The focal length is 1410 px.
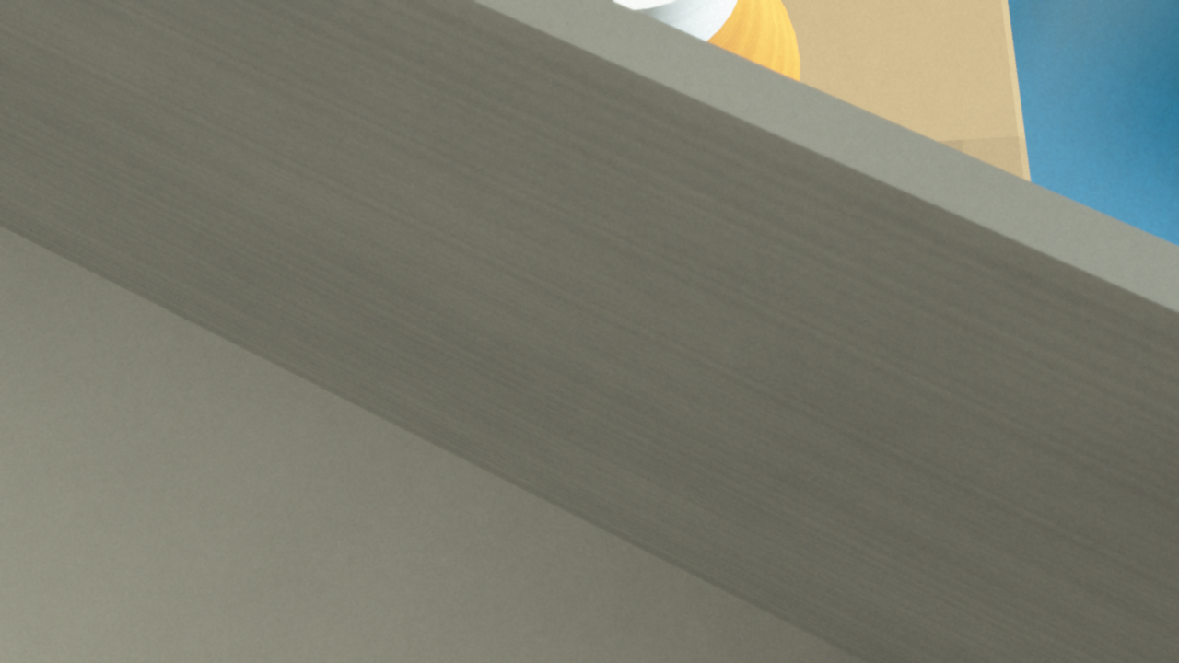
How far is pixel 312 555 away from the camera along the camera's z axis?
0.256m

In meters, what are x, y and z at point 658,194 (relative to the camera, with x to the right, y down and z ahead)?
(0.006, -0.011, 0.115)

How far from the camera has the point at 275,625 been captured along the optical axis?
252mm

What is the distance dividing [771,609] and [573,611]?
0.115ft

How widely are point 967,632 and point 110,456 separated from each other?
0.518ft

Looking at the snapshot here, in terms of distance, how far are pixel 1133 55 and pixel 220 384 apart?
891 mm

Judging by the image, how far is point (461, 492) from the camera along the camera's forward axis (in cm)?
26.0

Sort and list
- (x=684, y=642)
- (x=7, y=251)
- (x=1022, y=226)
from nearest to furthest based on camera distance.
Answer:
(x=1022, y=226) → (x=684, y=642) → (x=7, y=251)

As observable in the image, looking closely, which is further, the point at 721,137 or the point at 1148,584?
the point at 1148,584

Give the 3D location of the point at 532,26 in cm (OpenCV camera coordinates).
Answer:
(-0.4, -2.2, 10.0)

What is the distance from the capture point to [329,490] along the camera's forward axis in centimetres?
26.0

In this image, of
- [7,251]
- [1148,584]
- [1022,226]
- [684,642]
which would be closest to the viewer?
[1022,226]

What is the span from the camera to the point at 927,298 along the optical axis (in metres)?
0.108

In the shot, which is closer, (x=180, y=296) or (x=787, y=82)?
(x=787, y=82)

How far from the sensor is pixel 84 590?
0.835 feet

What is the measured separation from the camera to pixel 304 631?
252 mm

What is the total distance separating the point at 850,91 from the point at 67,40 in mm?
176

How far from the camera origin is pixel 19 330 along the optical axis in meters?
0.272

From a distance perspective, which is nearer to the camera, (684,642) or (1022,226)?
(1022,226)

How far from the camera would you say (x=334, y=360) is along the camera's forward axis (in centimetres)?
23.8

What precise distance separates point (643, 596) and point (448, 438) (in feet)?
0.147

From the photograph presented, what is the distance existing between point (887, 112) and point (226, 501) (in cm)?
15.1

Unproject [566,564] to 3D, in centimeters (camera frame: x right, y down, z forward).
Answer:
(-0.4, 4.2, 25.5)
